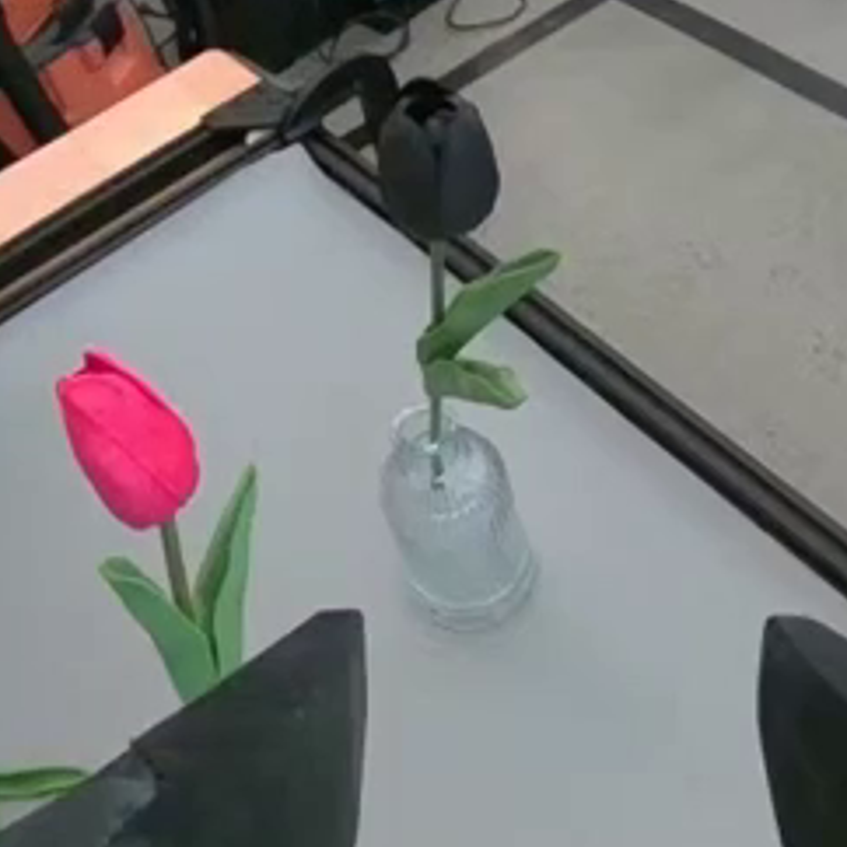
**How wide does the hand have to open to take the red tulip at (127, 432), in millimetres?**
26mm

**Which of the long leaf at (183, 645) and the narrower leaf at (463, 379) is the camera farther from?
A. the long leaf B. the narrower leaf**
B.

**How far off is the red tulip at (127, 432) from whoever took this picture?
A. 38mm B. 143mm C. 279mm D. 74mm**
C.

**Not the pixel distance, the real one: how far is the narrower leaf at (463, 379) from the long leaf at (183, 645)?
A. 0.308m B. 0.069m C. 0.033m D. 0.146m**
D.

